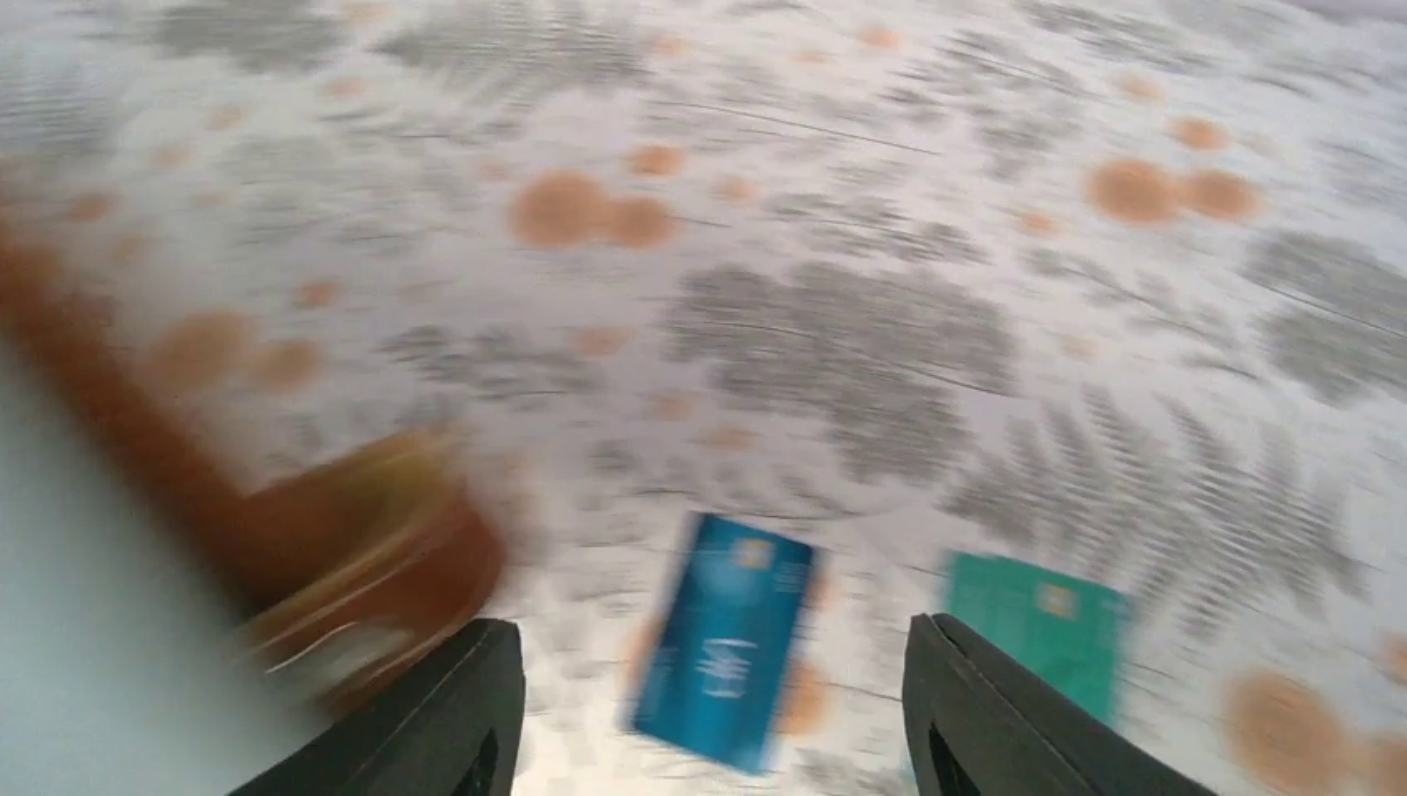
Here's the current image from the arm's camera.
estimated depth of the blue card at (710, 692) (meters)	0.259
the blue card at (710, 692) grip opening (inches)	1.9
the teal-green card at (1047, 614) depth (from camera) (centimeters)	26.6
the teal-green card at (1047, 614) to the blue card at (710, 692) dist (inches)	5.1
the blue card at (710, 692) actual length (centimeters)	8.3
